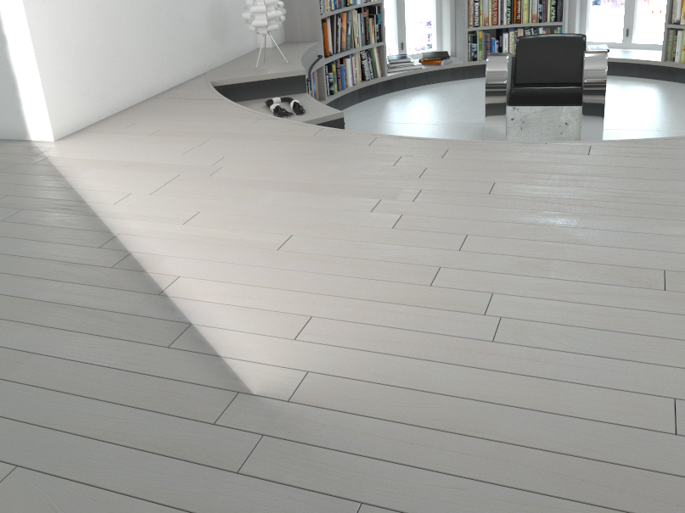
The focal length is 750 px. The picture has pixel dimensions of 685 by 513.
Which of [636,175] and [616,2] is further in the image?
[616,2]

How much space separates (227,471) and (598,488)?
77cm

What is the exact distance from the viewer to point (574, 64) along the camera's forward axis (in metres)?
5.65

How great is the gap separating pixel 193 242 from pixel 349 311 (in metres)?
0.80

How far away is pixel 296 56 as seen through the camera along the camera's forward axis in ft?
19.2

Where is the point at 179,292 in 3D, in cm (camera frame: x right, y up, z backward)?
(-53, -12, -241)

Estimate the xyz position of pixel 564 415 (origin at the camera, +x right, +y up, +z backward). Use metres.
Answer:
(0.50, -0.36, -1.76)

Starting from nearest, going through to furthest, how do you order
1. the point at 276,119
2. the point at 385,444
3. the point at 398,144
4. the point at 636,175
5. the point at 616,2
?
the point at 385,444, the point at 636,175, the point at 398,144, the point at 276,119, the point at 616,2

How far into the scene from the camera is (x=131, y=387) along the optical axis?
6.44 ft

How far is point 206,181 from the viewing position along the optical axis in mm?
3354

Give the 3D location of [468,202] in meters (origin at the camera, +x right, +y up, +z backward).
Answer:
(0.48, 0.21, -2.93)

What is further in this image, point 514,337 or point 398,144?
point 398,144

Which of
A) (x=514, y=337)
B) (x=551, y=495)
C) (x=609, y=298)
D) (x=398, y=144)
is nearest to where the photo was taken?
(x=551, y=495)

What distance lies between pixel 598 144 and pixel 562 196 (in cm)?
66

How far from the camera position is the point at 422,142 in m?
3.63

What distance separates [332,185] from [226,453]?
1681mm

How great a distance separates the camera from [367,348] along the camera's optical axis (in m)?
2.06

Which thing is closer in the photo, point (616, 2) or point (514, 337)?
point (514, 337)

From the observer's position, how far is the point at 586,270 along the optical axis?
237cm

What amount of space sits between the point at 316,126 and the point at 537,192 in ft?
4.78

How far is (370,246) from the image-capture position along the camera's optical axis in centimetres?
263

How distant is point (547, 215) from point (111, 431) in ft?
5.60

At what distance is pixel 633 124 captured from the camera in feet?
19.4
